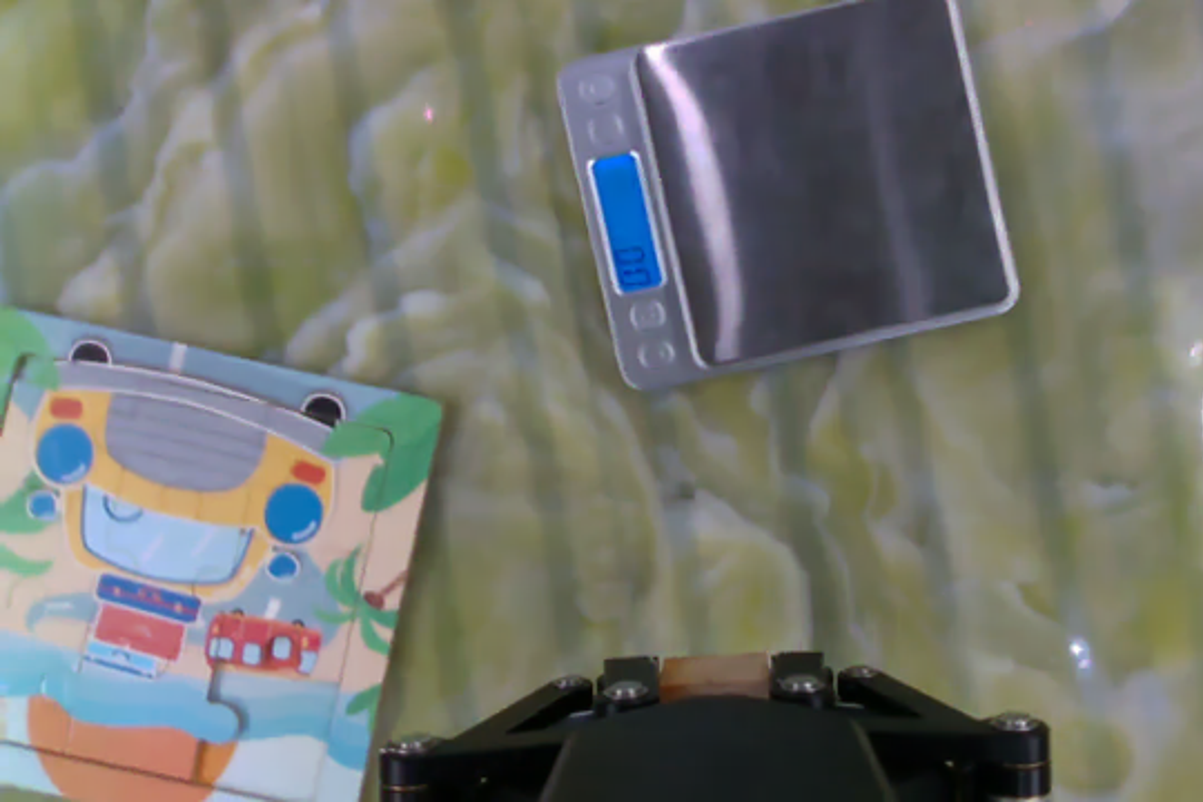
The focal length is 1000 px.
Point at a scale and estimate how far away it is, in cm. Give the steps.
Location: (780, 148)
Endpoints: (591, 230), (985, 144)
Size in pixels = √((985 - 591)² + (230 - 144)²) = 403 px
Physical size ≈ 12.7 cm
Distance from the camera = focal length × physical size / size in pixels = 1000 × 12.7 / 403 = 31.5 cm
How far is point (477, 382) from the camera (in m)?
0.33
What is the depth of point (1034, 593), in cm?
33.1
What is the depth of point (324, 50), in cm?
33.0
